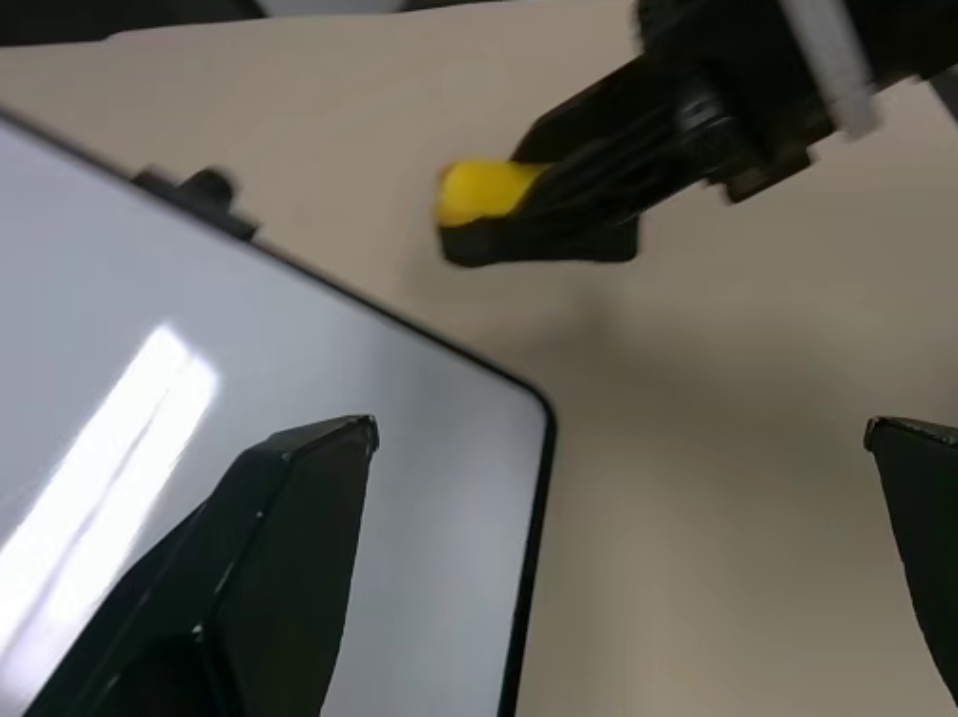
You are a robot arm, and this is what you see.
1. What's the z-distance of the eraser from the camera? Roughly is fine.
23 cm
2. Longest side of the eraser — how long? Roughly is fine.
3 cm
